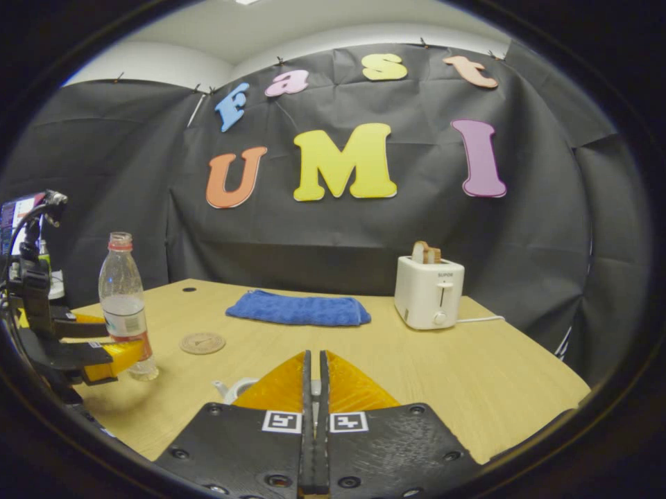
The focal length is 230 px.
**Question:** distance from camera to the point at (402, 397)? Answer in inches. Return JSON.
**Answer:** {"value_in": 8.8}

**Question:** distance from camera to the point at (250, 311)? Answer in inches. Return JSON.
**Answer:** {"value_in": 19.7}

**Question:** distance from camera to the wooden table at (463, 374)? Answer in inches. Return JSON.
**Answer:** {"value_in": 9.9}

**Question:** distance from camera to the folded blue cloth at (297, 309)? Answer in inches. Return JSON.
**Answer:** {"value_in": 21.1}

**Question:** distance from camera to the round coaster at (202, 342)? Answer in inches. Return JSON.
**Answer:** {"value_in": 13.2}

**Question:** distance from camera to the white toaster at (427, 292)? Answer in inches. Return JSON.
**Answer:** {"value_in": 17.0}

